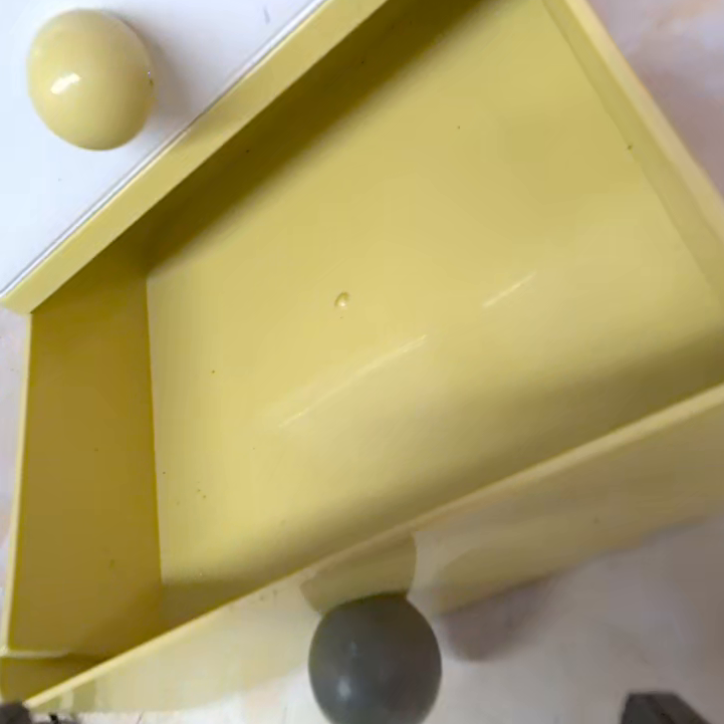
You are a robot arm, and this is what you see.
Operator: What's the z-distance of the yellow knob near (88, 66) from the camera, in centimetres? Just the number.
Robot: 14.9
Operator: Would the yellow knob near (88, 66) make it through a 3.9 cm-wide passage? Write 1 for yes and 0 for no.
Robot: 1
